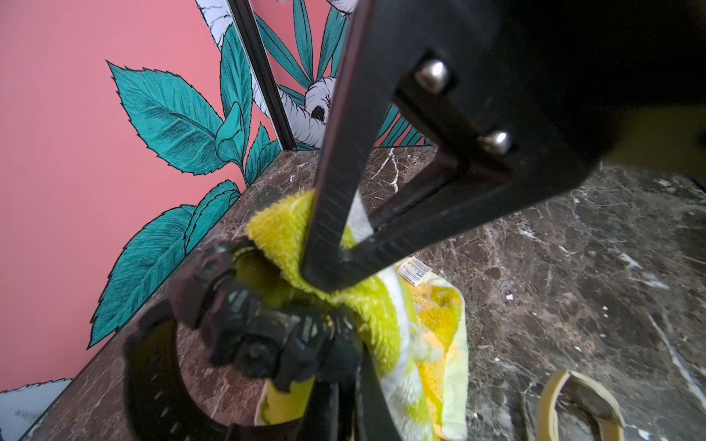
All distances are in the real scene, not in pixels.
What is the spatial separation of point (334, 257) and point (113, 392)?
1.244ft

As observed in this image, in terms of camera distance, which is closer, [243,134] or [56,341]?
[56,341]

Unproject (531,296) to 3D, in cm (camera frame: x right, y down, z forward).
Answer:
(19.4, 8.2, 26.1)

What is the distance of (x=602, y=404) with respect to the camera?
0.173m

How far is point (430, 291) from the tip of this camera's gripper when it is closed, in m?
0.199

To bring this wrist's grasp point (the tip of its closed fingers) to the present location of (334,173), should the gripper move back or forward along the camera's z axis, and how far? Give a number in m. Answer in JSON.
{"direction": "back", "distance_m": 0.035}

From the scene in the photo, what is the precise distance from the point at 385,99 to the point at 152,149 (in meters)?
0.499

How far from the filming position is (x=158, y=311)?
79 millimetres

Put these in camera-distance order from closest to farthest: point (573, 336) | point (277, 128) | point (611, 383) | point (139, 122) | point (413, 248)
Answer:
point (413, 248), point (611, 383), point (573, 336), point (139, 122), point (277, 128)

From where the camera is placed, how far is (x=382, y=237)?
0.236 feet

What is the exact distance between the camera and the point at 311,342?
6.6 centimetres

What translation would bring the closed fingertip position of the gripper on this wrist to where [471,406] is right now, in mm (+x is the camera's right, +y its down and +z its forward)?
(105, 101, 112)

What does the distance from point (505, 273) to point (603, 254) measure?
10.7 cm

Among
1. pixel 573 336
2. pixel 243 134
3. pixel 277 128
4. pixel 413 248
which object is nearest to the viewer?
pixel 413 248

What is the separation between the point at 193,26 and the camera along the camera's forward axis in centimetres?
46.0

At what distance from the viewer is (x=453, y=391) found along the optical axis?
202 millimetres

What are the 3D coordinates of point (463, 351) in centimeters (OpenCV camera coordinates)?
(10.5, 11.7, 22.3)

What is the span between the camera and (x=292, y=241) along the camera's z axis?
0.073 meters

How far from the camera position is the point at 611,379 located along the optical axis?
0.201 m

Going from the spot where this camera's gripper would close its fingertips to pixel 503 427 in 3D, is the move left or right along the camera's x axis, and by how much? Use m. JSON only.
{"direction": "right", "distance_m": 0.123}

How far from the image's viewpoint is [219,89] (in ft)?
1.711

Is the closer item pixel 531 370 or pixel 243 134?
pixel 531 370

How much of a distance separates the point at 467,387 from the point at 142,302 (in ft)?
1.579

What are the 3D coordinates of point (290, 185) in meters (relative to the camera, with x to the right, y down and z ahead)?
(-0.121, -0.056, 0.530)

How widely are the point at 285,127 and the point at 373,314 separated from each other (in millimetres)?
683

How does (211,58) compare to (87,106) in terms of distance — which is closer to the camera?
(87,106)

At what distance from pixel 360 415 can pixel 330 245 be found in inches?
1.59
